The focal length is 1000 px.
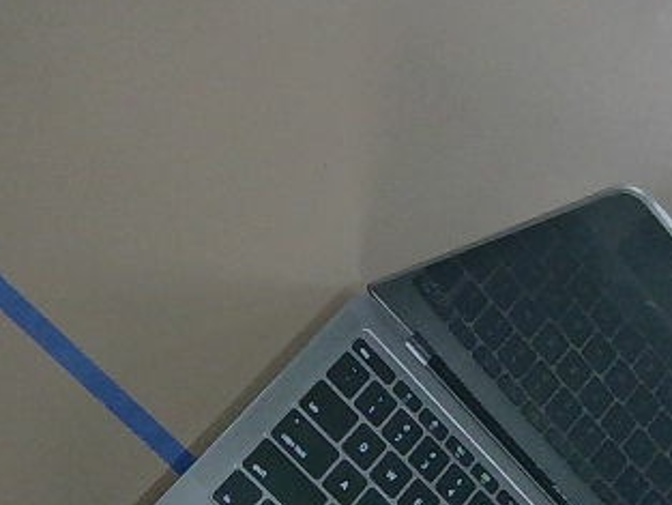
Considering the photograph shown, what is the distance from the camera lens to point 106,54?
1.523 feet

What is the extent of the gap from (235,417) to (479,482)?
12.6 cm

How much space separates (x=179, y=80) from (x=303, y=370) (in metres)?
0.146

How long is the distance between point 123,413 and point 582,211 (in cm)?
22.5

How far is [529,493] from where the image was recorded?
0.490 m

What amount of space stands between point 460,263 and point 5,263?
19.2cm

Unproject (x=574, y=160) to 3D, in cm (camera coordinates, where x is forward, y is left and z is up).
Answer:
(53.9, -13.0, 5.0)

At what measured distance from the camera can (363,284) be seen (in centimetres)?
48.6

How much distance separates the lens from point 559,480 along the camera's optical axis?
0.484m

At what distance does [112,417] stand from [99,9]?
18.4cm

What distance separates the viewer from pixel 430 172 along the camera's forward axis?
1.668 feet

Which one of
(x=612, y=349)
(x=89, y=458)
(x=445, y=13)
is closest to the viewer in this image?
(x=612, y=349)

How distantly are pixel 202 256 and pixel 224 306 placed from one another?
25mm

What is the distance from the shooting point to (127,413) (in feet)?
1.438

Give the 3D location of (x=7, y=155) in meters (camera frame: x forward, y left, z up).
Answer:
(0.442, 0.140, 0.041)

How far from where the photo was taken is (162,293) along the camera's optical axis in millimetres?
453

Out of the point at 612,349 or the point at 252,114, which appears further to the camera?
the point at 252,114

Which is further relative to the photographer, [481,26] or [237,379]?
[481,26]

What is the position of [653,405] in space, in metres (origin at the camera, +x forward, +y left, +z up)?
(0.370, -0.121, -0.058)

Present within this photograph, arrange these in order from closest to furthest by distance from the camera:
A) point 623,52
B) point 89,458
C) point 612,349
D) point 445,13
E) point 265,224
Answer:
1. point 612,349
2. point 89,458
3. point 265,224
4. point 445,13
5. point 623,52

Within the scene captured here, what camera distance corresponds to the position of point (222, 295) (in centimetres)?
46.1

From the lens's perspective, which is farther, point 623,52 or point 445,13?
point 623,52

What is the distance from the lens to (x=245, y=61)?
1.595 ft
